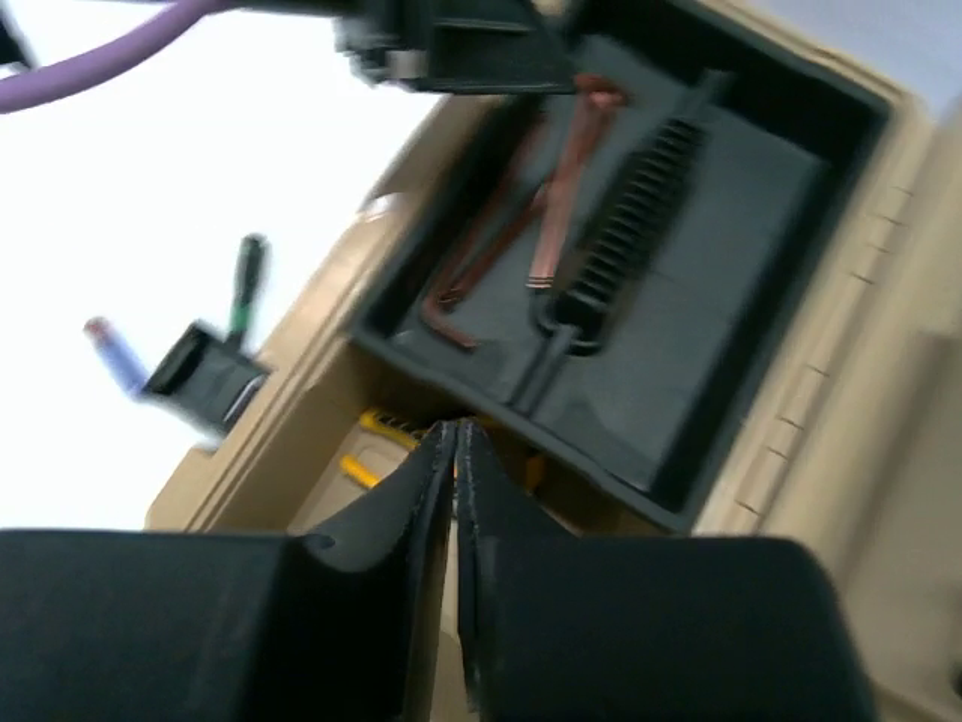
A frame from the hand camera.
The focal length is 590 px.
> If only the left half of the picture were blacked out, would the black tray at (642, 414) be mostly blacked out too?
no
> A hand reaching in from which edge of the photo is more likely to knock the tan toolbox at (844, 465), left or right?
right
